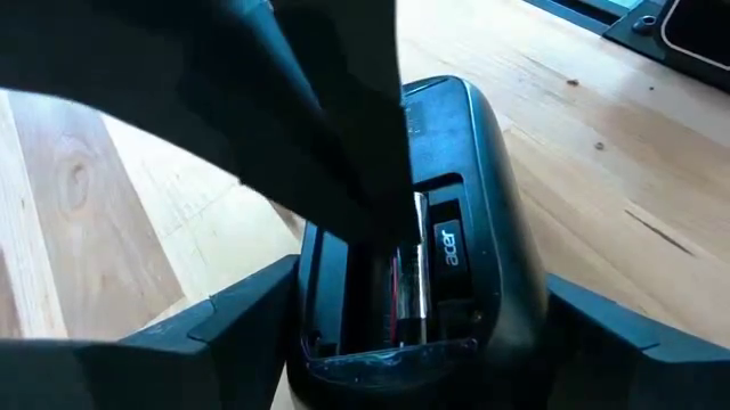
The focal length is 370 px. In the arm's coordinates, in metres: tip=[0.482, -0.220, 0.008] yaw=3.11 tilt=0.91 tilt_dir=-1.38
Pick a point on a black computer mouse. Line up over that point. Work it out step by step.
Black computer mouse: pixel (479, 171)
Where the gripper would land: (402, 272)
Offset right in the picture ≈ 0.025 m
Offset up in the picture ≈ 0.015 m
Picture right, in the arm's axes = (cos(yaw), sin(yaw)) = (cos(3.11), sin(3.11)) = (-1.000, 0.032)
Picture up, in the arm's axes = (-sin(yaw), cos(yaw)) = (-0.032, -1.000)
Move = offset right * picture right + offset up * picture up = 0.025 * (-1.000, 0.032) + 0.015 * (-0.032, -1.000) = (-0.025, -0.014) m
New position = tip + move = (0.482, -0.220) + (-0.025, -0.014) = (0.457, -0.234) m
Length of the move = sqrt((-0.025)^2 + (-0.014)^2) = 0.029 m
Already lined up (within 0.02 m)? 0.029 >= 0.02, so no
